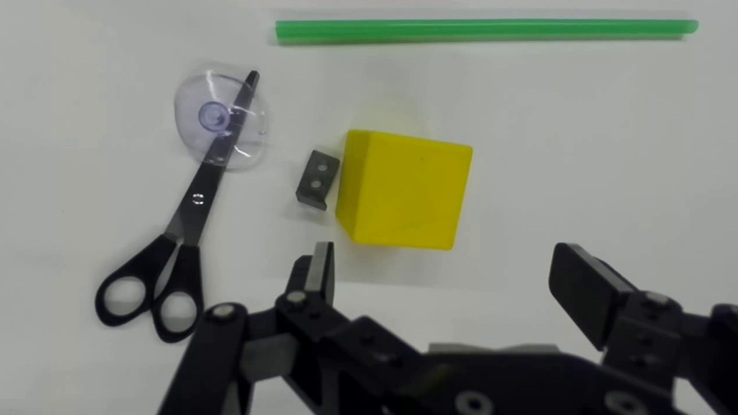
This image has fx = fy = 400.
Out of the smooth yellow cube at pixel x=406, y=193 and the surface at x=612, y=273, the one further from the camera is the smooth yellow cube at pixel x=406, y=193.
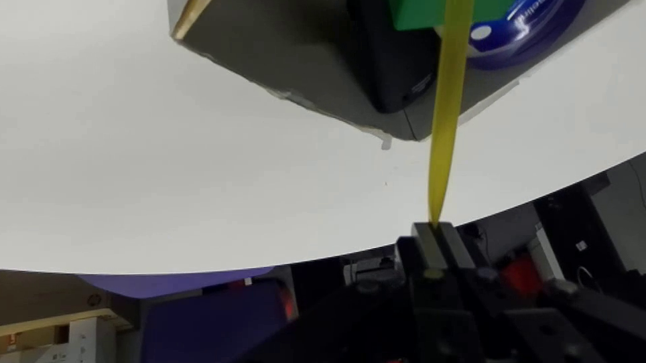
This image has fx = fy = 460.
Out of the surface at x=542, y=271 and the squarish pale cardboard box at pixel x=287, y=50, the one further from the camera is the surface at x=542, y=271.
